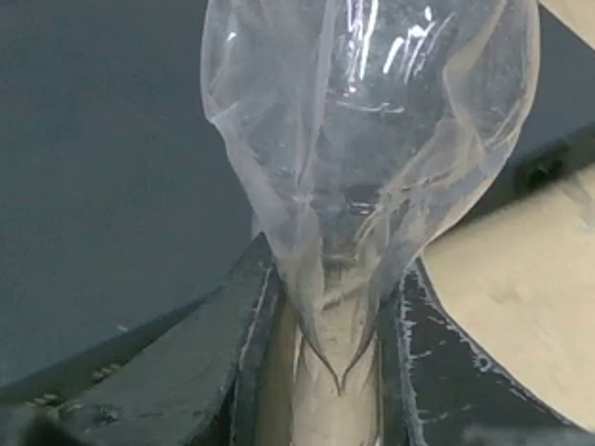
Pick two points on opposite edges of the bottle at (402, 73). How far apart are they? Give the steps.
Physical size ≈ 5.2 cm
Opposite edges: (203, 73), (534, 73)
Apparent size = 534 - 203 = 331 px
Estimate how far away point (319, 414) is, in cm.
12.0
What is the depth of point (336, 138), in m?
0.110
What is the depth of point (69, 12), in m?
0.516
